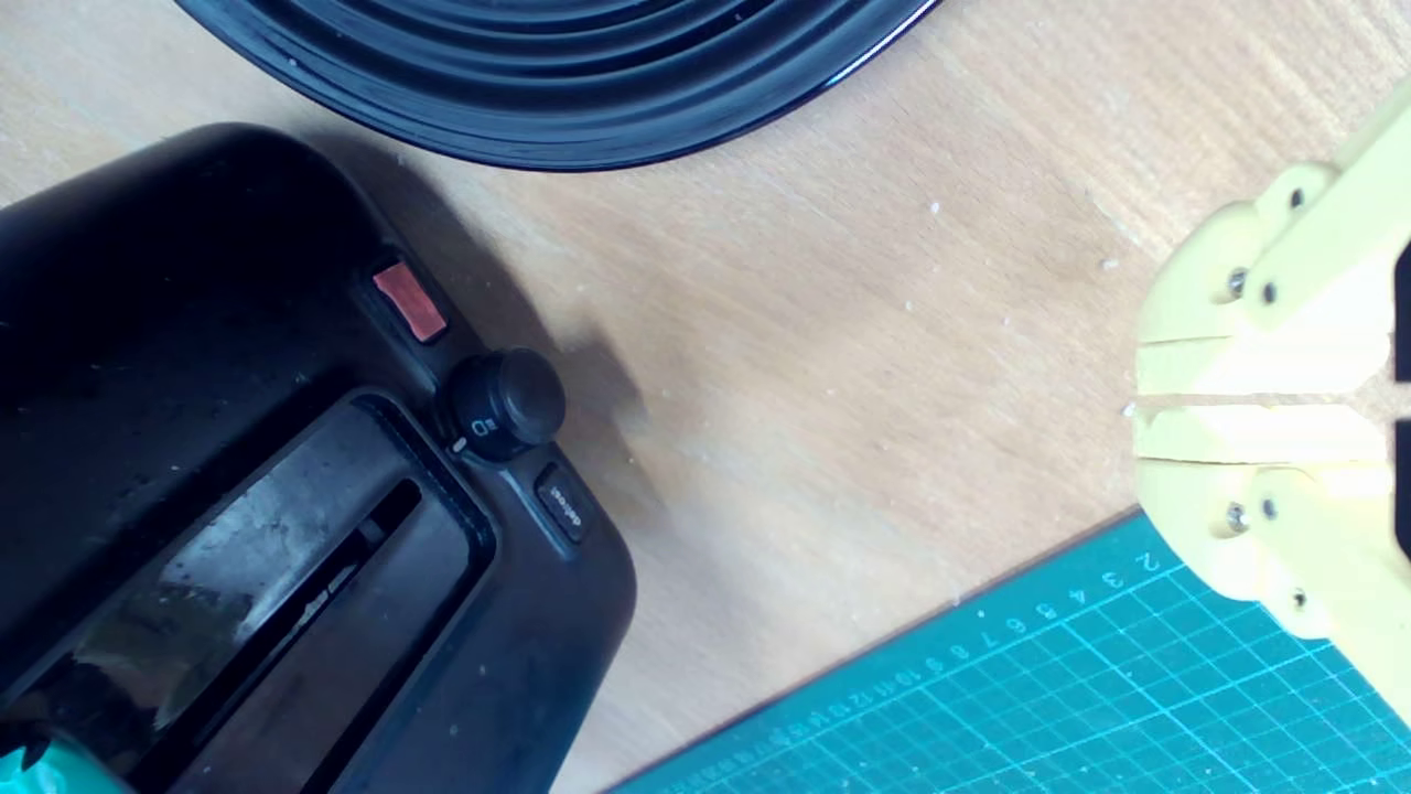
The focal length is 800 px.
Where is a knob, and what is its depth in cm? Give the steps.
Position in the image: (507, 387)
Edge pixels: (457, 423), (559, 380)
Size in the image = sqrt((559 - 457)^2 + (423 - 380)^2) = 111 px
Actual size ≈ 3.6 cm
Distance = focal length * actual size / size in the image = 800 * 3.6 / 111 = 25.9 cm
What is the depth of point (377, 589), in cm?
22.8
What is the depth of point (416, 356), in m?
0.26
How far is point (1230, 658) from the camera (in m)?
0.30
